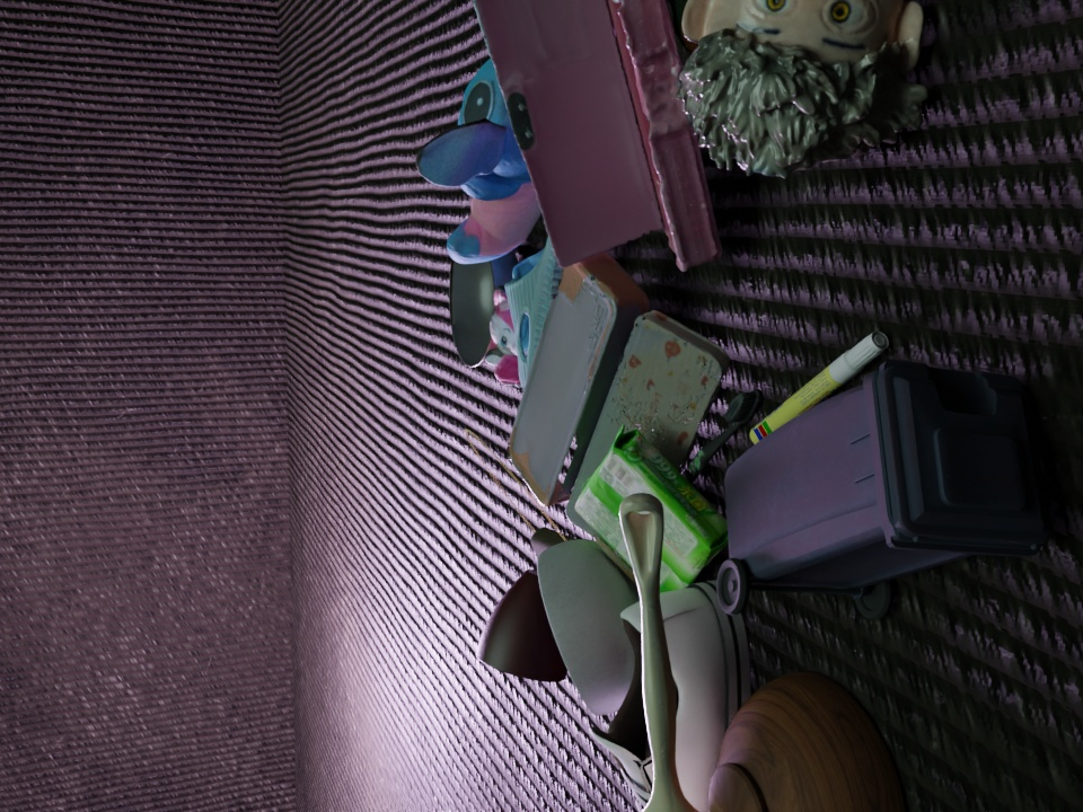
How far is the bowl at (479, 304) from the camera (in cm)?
105.3
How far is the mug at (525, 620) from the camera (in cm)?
98.3
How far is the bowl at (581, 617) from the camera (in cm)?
80.0
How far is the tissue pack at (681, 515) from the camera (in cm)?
74.7
